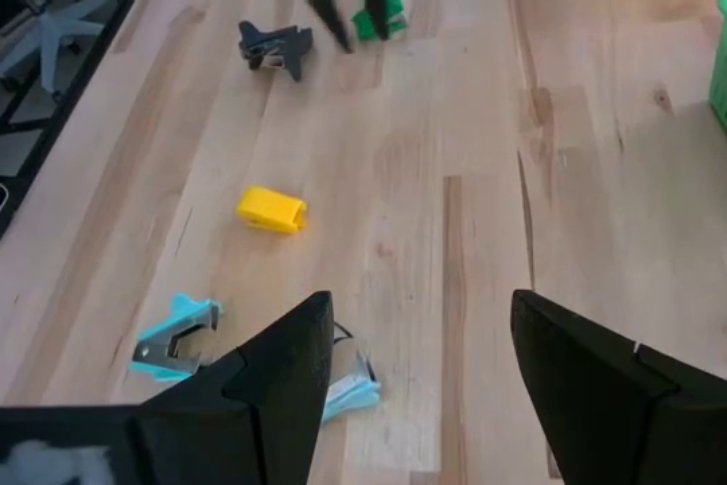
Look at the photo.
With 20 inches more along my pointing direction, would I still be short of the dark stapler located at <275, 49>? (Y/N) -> N
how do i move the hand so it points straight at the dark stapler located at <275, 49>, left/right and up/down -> Left: 3.9 inches, then up: 2.9 inches
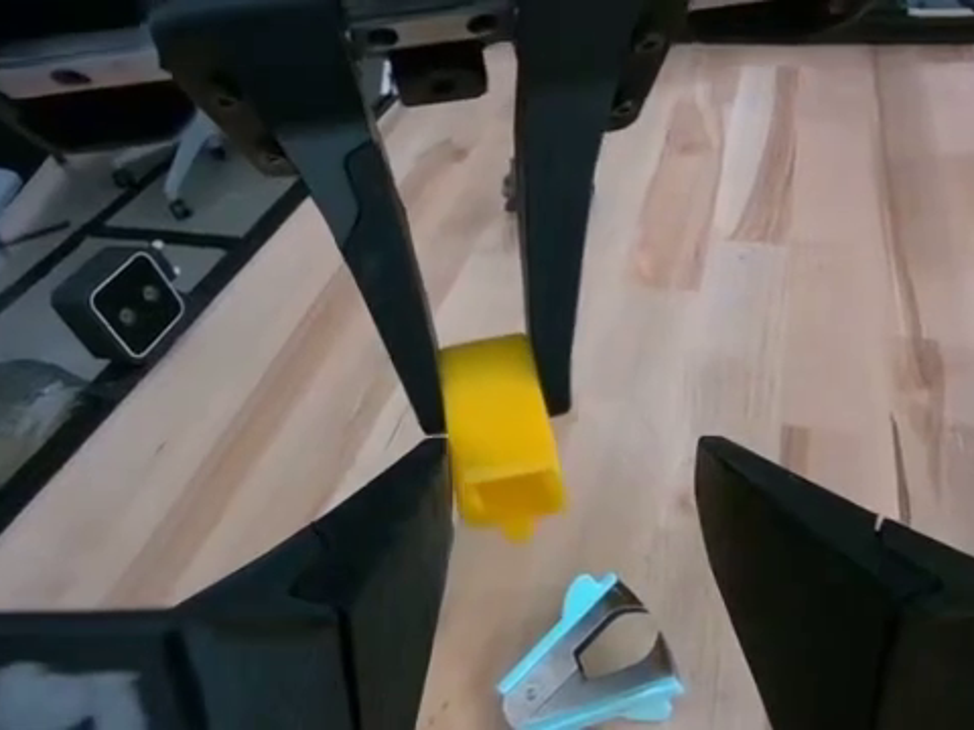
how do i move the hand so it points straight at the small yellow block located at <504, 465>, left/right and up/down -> Left: 0.5 inches, then up: 0.0 inches
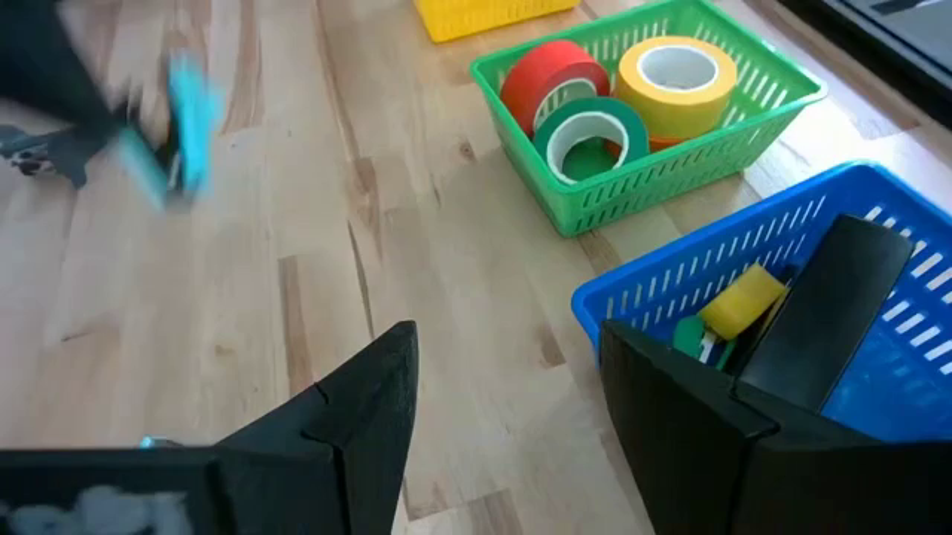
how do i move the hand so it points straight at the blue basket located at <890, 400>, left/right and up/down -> Right: 6.5 inches, then down: 2.7 inches
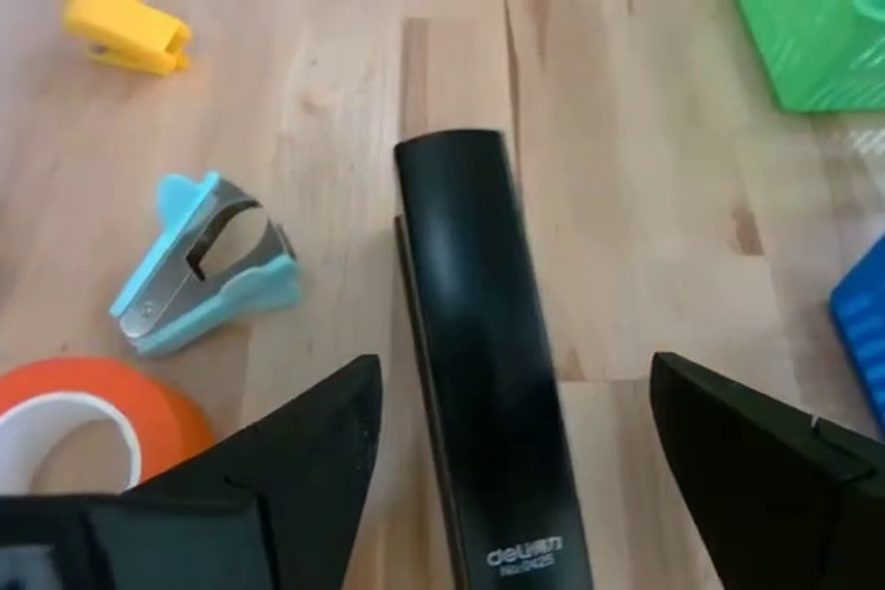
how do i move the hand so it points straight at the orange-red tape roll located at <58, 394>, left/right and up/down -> Left: 4.6 inches, then down: 0.6 inches
